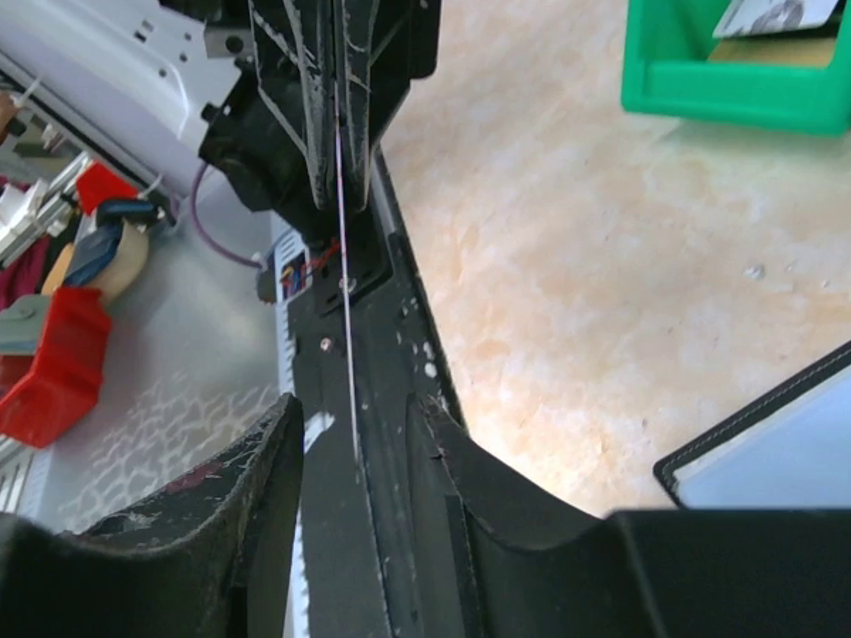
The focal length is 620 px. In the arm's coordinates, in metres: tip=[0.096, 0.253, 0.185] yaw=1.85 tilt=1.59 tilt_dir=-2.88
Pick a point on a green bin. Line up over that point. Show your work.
Green bin: at (780, 97)
Where the gripper would land: (612, 595)
Gap right in the image ≈ 0.148 m
Gap up in the image ≈ 0.182 m
Image right, in the arm's axes = (cos(yaw), sin(yaw)) = (cos(1.85), sin(1.85)) = (-0.276, 0.961)
Image up, in the arm's axes = (-sin(yaw), cos(yaw)) = (-0.961, -0.276)
Move = gap right * image right + gap up * image up = 0.148 * (-0.276, 0.961) + 0.182 * (-0.961, -0.276) = (-0.216, 0.092) m
New position = tip + move = (0.096, 0.253) + (-0.216, 0.092) = (-0.120, 0.345) m
Distance to move = sqrt((-0.216)^2 + 0.092^2) = 0.235 m
Lined up already (within 0.02 m)? 0.235 >= 0.02, so no
